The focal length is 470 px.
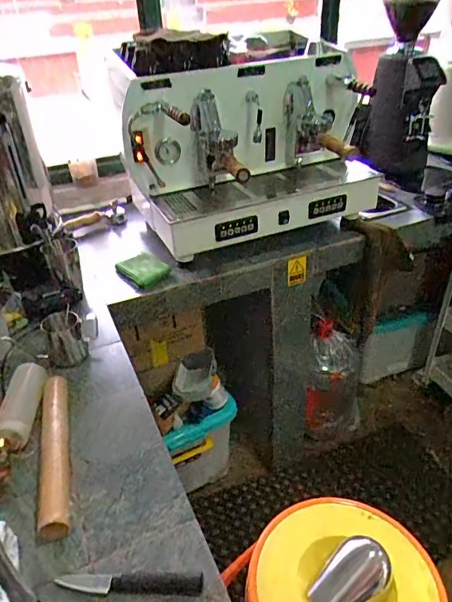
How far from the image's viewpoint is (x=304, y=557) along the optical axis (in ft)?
2.453

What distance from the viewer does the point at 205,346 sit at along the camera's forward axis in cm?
151.8

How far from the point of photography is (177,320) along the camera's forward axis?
1.428 meters

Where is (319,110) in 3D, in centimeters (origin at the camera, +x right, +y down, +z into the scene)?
(26.5, -54.2, 133.9)

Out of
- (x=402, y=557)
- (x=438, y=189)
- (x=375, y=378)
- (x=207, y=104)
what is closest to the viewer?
(x=402, y=557)

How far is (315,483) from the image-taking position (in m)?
1.835

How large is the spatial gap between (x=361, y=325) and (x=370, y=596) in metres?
1.193

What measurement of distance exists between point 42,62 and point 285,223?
941mm

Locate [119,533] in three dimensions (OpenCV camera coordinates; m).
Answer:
(-0.151, 0.330, 0.667)

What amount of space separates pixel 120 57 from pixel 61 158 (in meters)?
0.530

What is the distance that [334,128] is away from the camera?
1.347 metres

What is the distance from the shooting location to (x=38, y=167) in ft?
3.940

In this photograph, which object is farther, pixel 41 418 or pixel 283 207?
pixel 283 207

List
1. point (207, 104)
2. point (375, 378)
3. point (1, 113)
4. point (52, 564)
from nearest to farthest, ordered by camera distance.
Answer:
point (52, 564) < point (1, 113) < point (207, 104) < point (375, 378)

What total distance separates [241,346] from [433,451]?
88.8 centimetres

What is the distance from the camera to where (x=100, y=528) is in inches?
26.55

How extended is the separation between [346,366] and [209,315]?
65.6 cm

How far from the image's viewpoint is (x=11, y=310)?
106.6cm

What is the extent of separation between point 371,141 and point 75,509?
1.437m

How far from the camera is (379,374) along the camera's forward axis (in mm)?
2117

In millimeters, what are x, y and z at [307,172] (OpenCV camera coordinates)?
(247, -394, 1437)

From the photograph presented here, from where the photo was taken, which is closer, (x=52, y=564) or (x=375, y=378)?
(x=52, y=564)

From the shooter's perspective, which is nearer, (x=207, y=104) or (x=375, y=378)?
(x=207, y=104)
